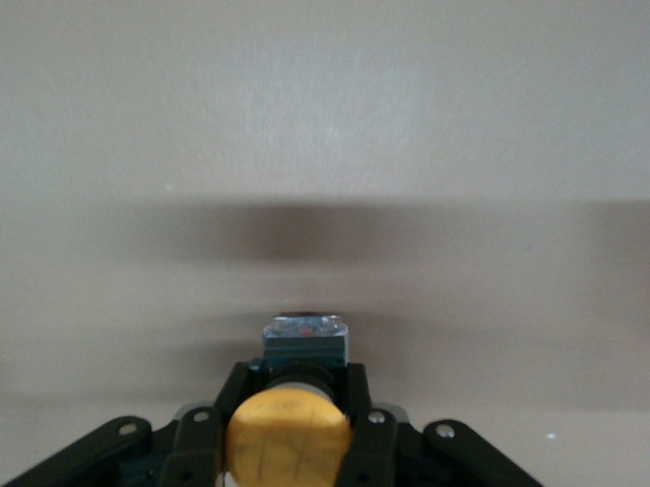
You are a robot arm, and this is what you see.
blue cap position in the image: Can't see any blue cap.
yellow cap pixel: (288, 437)
